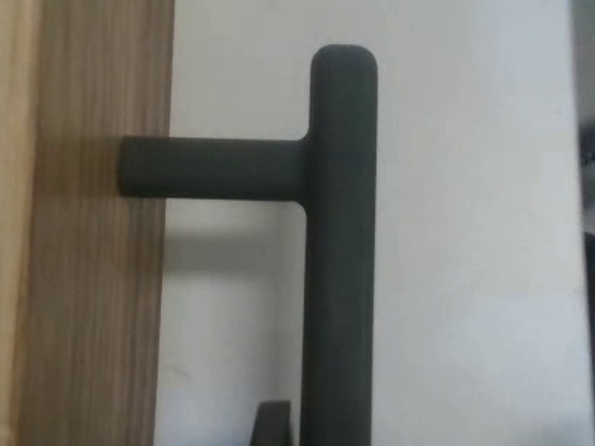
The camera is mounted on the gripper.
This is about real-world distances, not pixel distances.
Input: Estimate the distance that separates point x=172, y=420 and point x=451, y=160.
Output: 10.5 cm
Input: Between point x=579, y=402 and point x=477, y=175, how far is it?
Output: 6.8 cm
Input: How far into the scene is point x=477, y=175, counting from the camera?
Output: 24.9 cm
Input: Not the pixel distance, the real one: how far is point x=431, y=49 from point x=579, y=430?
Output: 11.4 cm
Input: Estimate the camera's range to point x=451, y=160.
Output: 25.0 cm
